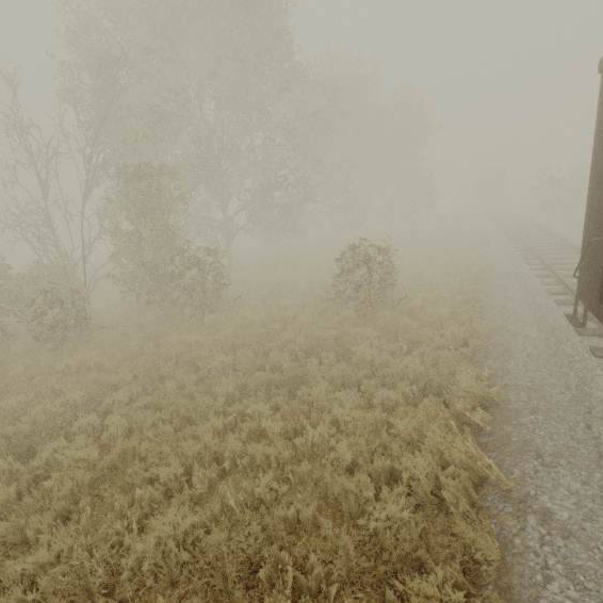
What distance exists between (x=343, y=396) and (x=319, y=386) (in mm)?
592

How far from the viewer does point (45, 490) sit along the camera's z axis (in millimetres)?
5306

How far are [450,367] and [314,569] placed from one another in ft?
15.5

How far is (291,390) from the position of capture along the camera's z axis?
7473 mm

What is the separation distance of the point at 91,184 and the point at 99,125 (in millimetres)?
2218

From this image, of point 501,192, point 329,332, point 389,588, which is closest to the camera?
point 389,588

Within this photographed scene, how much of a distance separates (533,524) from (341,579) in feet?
6.69

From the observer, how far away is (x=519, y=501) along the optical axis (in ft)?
12.7

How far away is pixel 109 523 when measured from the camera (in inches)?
171

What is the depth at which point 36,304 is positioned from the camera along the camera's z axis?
1039cm

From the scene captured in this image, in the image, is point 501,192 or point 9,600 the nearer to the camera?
point 9,600

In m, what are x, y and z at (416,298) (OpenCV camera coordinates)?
(3.63, -0.09, 10.98)

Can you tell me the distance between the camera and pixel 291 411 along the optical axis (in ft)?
20.5

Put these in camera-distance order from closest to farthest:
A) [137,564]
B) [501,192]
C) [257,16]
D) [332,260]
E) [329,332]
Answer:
[137,564] → [329,332] → [257,16] → [332,260] → [501,192]

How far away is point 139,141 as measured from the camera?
13474mm

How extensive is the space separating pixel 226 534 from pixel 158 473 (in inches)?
69.0

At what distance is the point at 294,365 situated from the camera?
8107mm

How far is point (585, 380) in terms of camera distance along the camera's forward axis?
18.7ft

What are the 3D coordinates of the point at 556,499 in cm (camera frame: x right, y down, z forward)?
(276, 214, 381)

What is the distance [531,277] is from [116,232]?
47.2ft

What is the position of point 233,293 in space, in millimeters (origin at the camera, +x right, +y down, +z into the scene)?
(-3170, -376, 15777)

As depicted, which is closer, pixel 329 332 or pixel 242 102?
pixel 329 332

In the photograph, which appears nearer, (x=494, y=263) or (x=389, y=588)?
(x=389, y=588)
